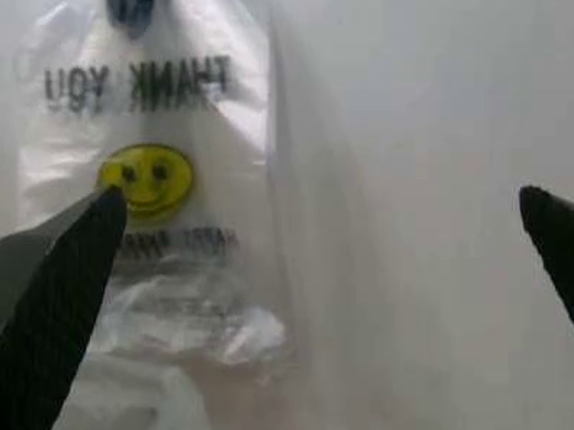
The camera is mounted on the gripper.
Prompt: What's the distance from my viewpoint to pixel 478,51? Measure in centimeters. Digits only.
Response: 51.4

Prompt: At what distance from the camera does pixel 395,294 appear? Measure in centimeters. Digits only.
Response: 57.3

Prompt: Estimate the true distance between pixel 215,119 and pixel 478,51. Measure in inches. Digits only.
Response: 11.5

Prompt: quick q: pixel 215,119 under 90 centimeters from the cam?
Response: Yes

